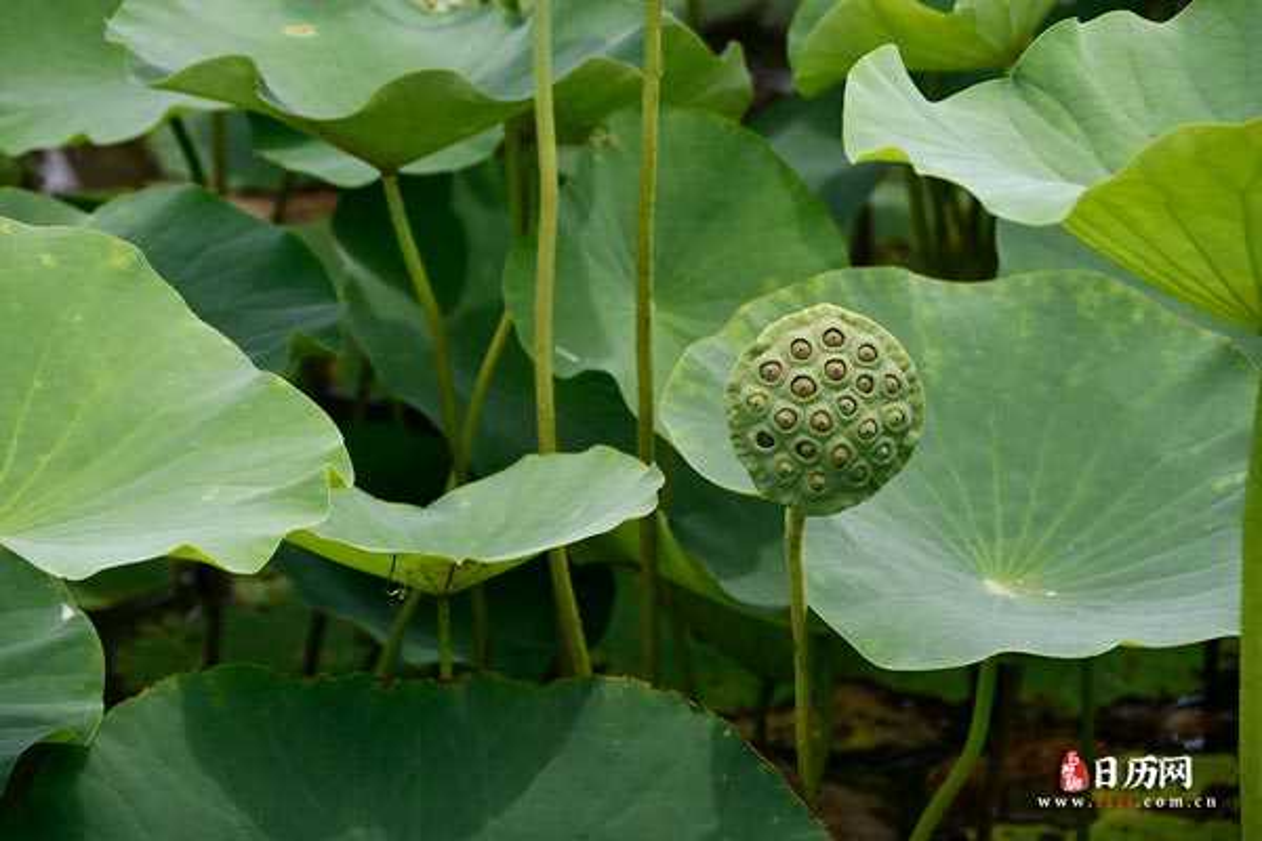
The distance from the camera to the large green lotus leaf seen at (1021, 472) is 1.8 m.
